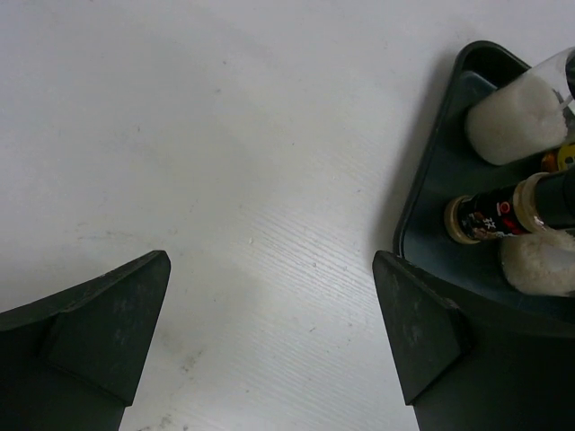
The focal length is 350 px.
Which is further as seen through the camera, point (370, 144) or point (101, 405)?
point (370, 144)

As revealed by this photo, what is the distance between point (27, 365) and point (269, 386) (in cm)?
18.7

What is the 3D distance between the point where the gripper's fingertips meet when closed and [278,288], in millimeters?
100

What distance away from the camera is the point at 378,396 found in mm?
252

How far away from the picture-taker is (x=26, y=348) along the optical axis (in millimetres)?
69

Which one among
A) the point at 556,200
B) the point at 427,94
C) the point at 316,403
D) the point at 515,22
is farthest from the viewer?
the point at 515,22

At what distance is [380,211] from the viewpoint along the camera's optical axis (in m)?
0.276

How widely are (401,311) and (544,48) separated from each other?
39.9cm

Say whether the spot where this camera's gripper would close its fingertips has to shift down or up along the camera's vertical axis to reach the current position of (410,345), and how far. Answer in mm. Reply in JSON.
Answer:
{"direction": "down", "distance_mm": 22}

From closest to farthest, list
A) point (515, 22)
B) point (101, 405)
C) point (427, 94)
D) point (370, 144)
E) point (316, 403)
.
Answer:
point (101, 405) → point (316, 403) → point (370, 144) → point (427, 94) → point (515, 22)

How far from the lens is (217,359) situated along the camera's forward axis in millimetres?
226

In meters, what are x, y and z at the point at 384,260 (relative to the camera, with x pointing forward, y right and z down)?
(0.136, 0.040, 0.016)

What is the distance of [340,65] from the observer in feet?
0.944

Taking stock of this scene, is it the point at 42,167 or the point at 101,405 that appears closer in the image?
the point at 101,405

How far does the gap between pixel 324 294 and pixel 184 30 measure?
0.219 metres

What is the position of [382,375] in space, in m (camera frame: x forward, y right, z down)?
(0.255, 0.074, 0.114)

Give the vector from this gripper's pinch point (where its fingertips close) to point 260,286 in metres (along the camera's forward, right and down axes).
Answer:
(0.092, -0.010, 0.029)

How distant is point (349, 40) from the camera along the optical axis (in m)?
0.294

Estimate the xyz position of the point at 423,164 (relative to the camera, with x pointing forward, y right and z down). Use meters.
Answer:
(0.265, 0.108, -0.042)

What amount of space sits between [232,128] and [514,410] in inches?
9.01

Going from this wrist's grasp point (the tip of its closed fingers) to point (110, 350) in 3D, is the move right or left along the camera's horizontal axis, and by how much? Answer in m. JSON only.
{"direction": "left", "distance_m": 0.045}

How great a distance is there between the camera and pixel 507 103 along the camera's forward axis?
0.889 ft

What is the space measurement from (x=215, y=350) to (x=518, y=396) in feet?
0.634

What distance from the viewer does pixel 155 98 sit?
0.242 metres

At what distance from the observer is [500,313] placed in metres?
0.079

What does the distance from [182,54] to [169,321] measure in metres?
0.187

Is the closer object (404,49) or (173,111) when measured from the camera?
(173,111)
